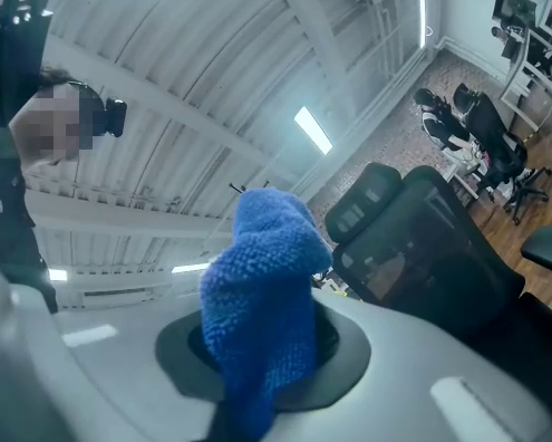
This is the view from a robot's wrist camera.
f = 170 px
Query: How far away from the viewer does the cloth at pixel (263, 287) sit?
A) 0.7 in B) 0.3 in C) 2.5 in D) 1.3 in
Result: C
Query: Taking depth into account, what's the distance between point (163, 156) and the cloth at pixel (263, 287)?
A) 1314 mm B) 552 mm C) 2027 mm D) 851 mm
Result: C
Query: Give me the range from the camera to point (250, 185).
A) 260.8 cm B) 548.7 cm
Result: A
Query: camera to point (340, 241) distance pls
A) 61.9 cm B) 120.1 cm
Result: A
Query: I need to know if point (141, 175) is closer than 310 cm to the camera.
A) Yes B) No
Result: A
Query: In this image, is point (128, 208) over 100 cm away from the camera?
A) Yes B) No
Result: A
